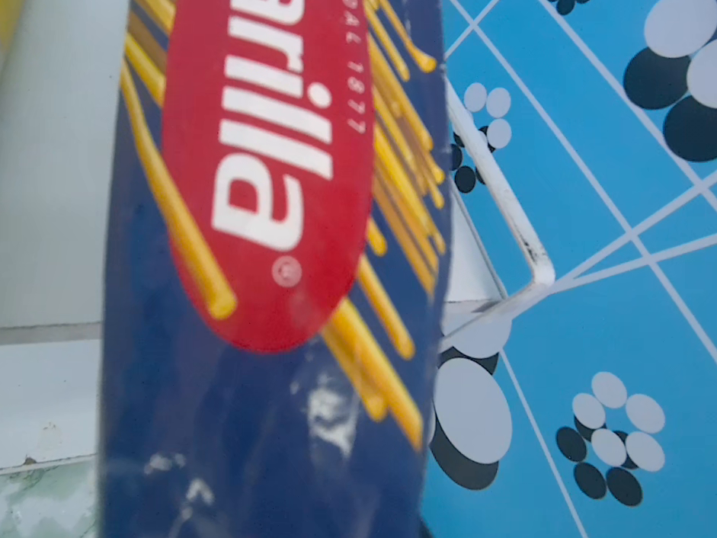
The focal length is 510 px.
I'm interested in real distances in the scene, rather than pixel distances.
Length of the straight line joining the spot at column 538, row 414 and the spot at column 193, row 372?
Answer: They're about 15.6 inches apart.
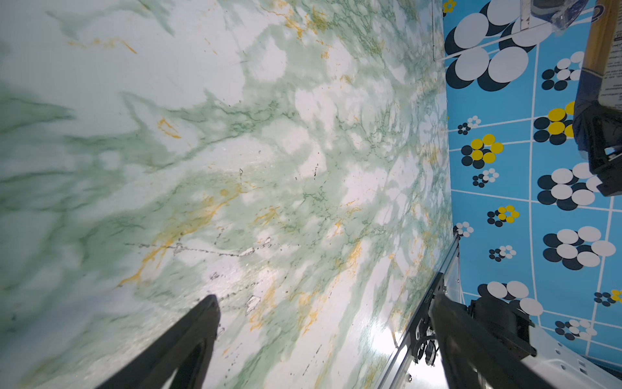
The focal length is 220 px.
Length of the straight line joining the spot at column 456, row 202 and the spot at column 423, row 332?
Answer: They're about 16.2 inches apart.
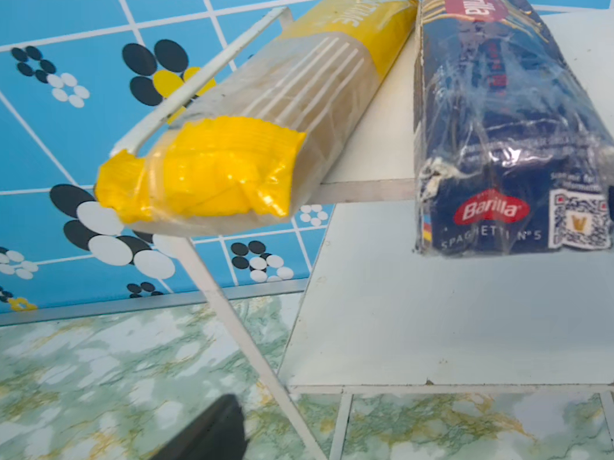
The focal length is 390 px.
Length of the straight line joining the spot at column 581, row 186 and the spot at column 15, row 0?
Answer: They're about 21.4 inches apart.
